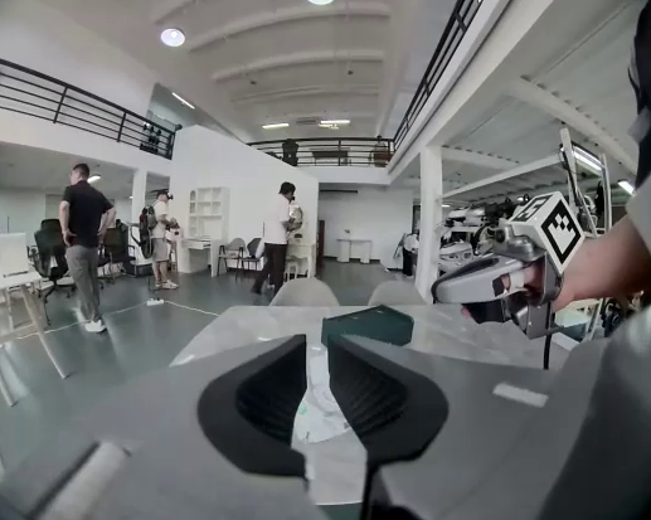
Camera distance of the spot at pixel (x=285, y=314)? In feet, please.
2.5
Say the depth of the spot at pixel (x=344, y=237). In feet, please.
20.0
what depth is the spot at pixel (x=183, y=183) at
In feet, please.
12.4
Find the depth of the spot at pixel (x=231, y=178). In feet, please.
12.1
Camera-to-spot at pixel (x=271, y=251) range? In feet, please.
9.0
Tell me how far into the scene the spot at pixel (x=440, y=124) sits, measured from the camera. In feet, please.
6.0
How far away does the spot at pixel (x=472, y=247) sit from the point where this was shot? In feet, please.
7.5
